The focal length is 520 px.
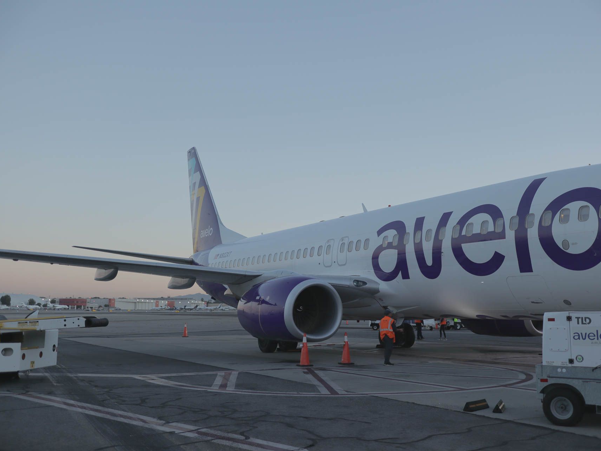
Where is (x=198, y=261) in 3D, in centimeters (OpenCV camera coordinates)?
(-450, 158, 2306)

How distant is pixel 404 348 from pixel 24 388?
1069 cm

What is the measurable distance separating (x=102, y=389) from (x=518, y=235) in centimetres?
762

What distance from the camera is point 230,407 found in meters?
6.46

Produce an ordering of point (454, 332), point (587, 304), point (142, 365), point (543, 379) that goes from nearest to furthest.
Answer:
point (543, 379) < point (587, 304) < point (142, 365) < point (454, 332)

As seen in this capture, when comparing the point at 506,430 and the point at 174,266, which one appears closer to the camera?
the point at 506,430

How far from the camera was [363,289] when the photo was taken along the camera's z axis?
12774 mm

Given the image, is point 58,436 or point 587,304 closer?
point 58,436

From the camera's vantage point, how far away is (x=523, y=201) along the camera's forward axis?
987cm

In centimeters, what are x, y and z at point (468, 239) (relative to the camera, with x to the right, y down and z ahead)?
(345, 29, 1059)

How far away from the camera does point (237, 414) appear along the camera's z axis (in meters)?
6.06

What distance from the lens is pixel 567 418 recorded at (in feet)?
17.6

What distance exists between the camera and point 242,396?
7298 millimetres

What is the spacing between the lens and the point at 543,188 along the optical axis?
382 inches

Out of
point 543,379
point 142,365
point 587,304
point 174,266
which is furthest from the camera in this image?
point 174,266

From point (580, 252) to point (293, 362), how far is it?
6.42m

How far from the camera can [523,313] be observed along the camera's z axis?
33.4ft

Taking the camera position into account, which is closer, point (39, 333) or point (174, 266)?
point (39, 333)

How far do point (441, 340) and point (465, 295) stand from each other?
10.4 meters

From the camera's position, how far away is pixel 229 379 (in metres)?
9.01

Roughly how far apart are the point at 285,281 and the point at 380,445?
24.8 feet

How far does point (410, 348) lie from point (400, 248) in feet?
15.9

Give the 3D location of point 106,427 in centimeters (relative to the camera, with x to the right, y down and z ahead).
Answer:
(-199, 208, 539)
